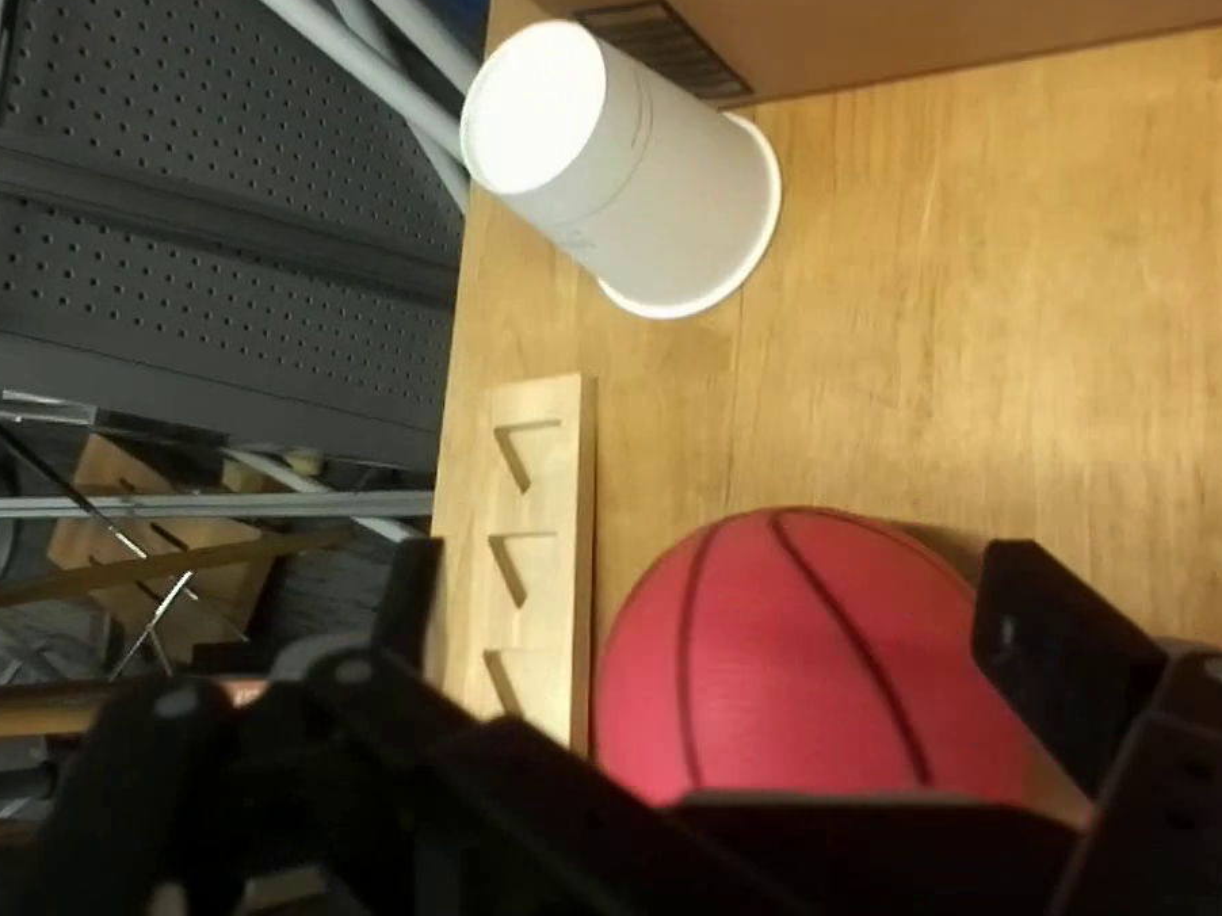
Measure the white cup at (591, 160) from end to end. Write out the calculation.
True size ≈ 13.0 cm
Edges: (469, 91), (760, 257)
Size in pixels = sqrt((760 - 469)^2 + (257 - 91)^2) = 335 px
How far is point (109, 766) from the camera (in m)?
0.097
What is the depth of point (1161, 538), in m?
0.295
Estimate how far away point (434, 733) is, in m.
0.099
